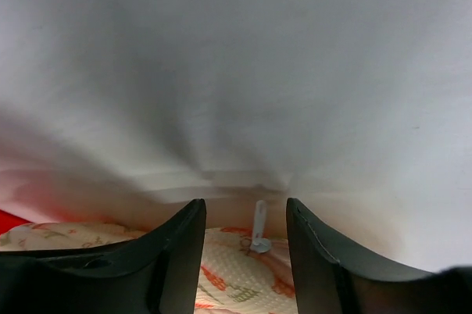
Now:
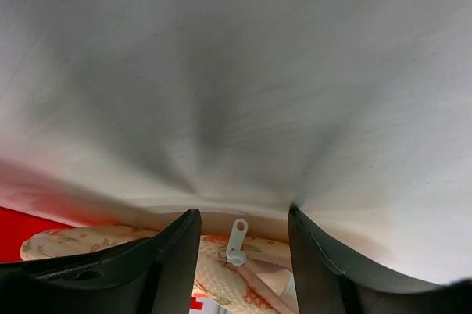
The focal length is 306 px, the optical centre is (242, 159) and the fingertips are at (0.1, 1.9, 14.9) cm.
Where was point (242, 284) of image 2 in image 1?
[269, 273]
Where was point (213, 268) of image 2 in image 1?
[236, 258]
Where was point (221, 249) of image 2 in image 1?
[243, 238]
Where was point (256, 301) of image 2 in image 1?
[286, 290]
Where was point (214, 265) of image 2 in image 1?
[236, 254]
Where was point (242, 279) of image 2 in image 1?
[268, 268]
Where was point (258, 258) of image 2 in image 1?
[282, 245]
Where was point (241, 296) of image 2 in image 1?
[269, 286]
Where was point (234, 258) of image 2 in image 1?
[258, 244]
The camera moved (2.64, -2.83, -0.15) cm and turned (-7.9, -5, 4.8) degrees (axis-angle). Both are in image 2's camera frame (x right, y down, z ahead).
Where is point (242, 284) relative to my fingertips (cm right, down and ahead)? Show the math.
Same point in image 1: (269, 273)
Lens distortion: small
With the camera's turn undone = (269, 273) rotated by (7.9, 5, -4.8) degrees = (302, 225)
Parallax in x = 302 - 242 = 60 px
Pixels from centre = 302 - 242 = 60 px
Depth = (focal length · move right - pixels from centre · move ahead) / parallax = (306 · 2.64 - 60 · (-0.15)) / 60 = (807.84 - (-9)) / 60 = 816.84 / 60 = 13.6 cm
Right of the camera = (x - centre x) · depth / focal length = (242 - 242) · 13.6 / 306 = 0.0 cm
Down from the camera = (y - centre y) · depth / focal length = (284 - 159) · 13.6 / 306 = 5.6 cm
Offset = (right, down, depth) - fingertips = (0.0, 5.6, 13.6) - (0.1, 1.9, 14.9) = (-0.1, 3.7, -1.3) cm
Would the fingertips close on that exact spot? maybe
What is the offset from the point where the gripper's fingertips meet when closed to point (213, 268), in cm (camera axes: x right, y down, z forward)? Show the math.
Same point in image 1: (236, 258)
Lens distortion: small
With the camera's turn undone = (236, 258) rotated by (7.9, 5, -4.8) degrees = (269, 212)
Parallax in x = 269 - 213 = 56 px
Pixels from centre = 269 - 242 = 27 px
Depth = (focal length · move right - pixels from centre · move ahead) / parallax = (306 · 2.64 - 27 · (-0.15)) / 56 = (807.84 - (-4.05)) / 56 = 811.89 / 56 = 14.5 cm
Right of the camera = (x - centre x) · depth / focal length = (213 - 242) · 14.5 / 306 = -1.4 cm
Down from the camera = (y - centre y) · depth / focal length = (268 - 159) · 14.5 / 306 = 5.2 cm
Offset = (right, down, depth) - fingertips = (-1.4, 5.2, 14.5) - (0.1, 1.9, 14.9) = (-1.5, 3.3, -0.4) cm
Would the fingertips close on that exact spot? maybe
